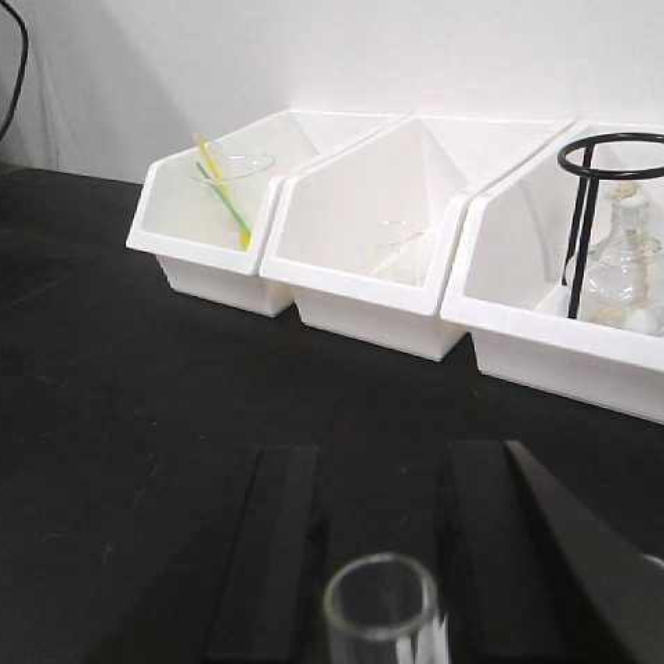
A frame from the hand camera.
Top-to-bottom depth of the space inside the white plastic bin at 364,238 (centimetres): 10 centimeters
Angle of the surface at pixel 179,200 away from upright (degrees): 16°
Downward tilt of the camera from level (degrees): 31°
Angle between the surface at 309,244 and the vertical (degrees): 10°
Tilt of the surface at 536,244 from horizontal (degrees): 88°
